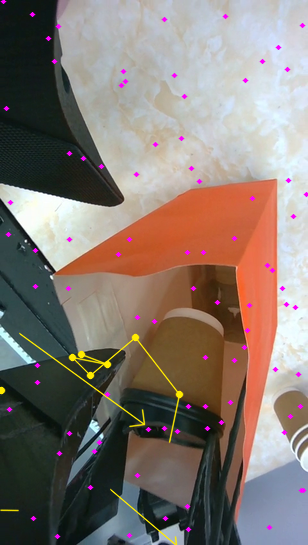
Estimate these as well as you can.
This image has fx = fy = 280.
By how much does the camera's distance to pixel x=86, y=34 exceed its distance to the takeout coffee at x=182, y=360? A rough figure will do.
That's about 7 centimetres.

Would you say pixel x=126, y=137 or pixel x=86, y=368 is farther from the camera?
I think pixel x=126, y=137.

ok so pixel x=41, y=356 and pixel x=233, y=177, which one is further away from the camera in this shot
pixel x=41, y=356

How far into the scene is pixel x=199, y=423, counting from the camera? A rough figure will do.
The depth is 19 centimetres.

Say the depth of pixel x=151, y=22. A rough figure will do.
It's 30 centimetres away.

